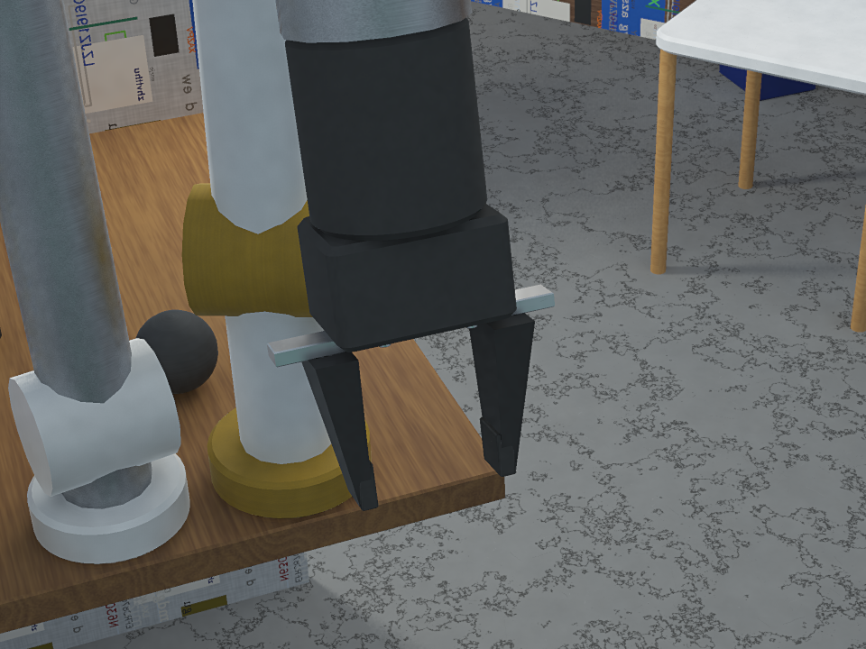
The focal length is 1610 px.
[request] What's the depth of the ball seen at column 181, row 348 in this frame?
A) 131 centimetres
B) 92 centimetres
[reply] A)
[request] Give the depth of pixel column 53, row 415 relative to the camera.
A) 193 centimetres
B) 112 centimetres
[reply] B)
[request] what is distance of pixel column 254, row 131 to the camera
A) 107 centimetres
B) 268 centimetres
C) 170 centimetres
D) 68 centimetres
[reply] A)
